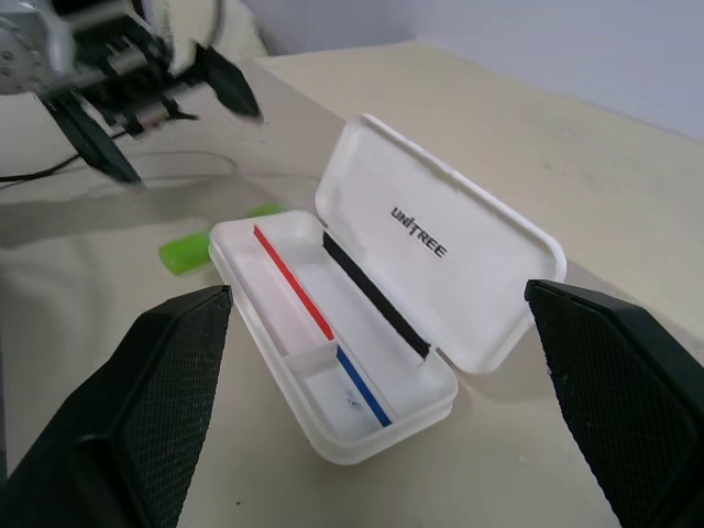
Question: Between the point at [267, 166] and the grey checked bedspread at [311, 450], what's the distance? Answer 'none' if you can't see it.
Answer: none

Question: what's the real distance the point at [384, 459] to the point at [59, 173]
Answer: 15 in

Question: How far does the point at [145, 419] sit from the point at [381, 209]?
Answer: 9 in

